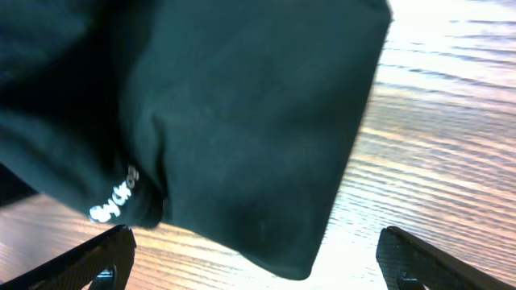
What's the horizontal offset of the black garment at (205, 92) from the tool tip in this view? 3.4 cm to the left, roughly.
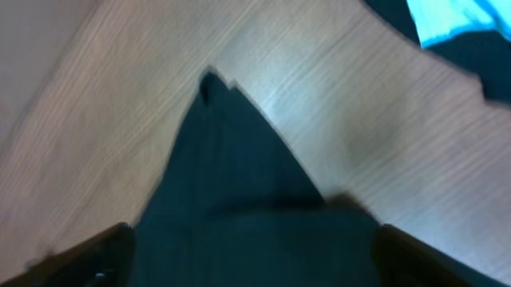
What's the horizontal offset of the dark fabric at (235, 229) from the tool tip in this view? 2.3 cm to the left, roughly.
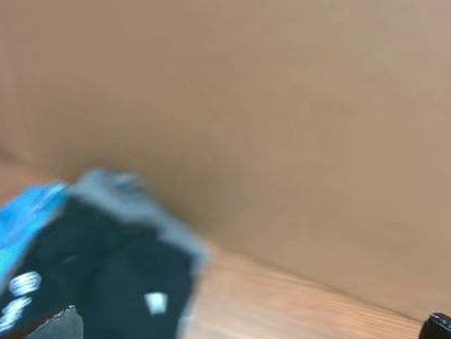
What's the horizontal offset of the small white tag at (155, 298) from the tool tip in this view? 13.3 cm to the left, roughly.
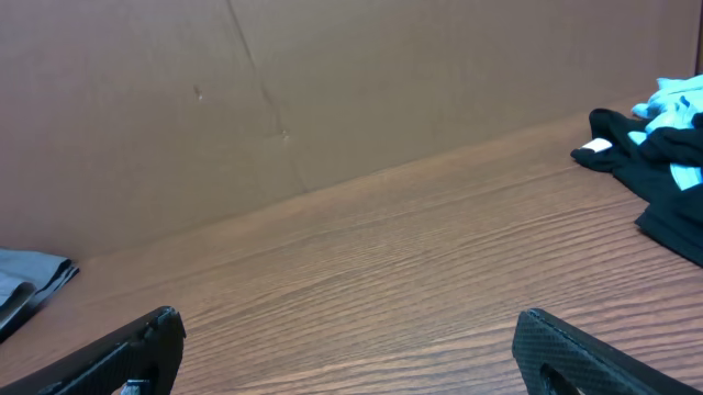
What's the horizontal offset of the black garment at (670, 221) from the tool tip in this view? 27.9 cm to the right, roughly.
